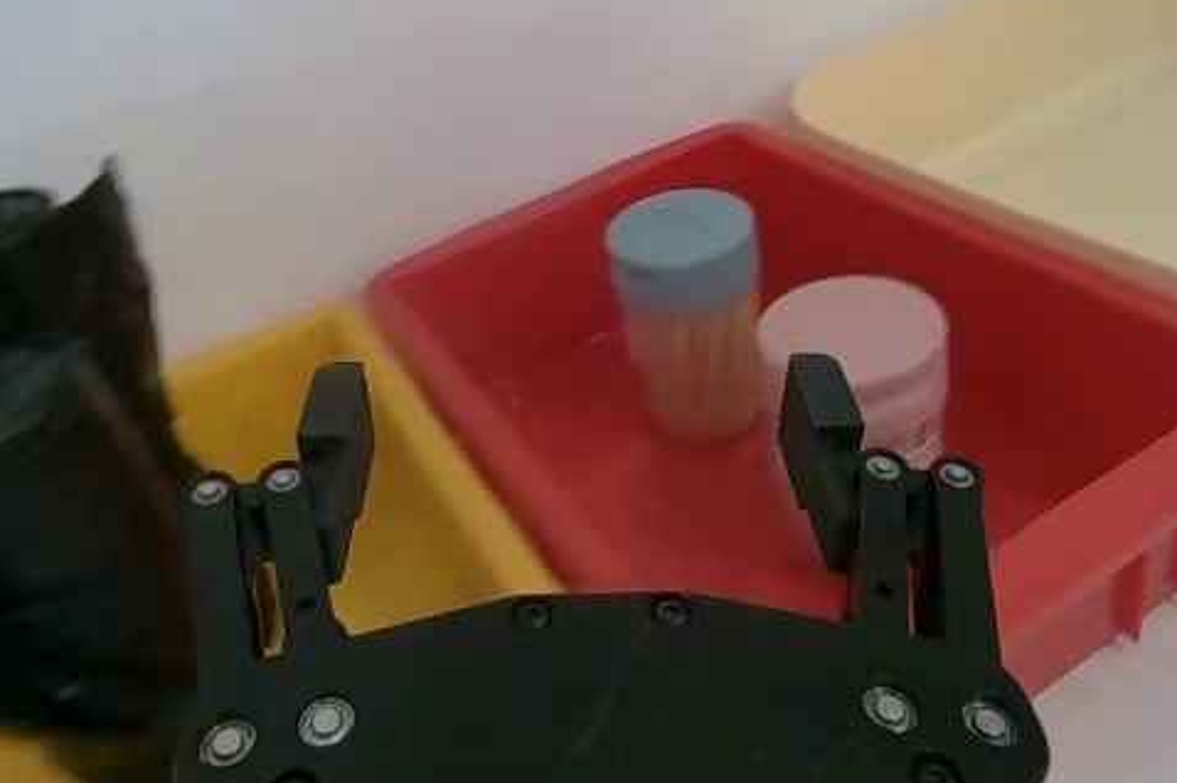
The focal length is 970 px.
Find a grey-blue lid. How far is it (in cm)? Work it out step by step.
Position in the image: (685, 244)
Opposite edges: (613, 259), (757, 243)
Span in the image = sqrt((757 - 613)**2 + (259 - 243)**2) = 145 px
Physical span ~ 4.8 cm
Distance = focal length * physical span / span in the image = 970 * 4.8 / 145 = 32.1 cm
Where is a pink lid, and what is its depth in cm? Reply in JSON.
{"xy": [877, 323], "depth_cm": 28.5}
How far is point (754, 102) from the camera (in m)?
0.46
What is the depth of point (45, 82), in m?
0.31
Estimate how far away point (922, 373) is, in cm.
27.0
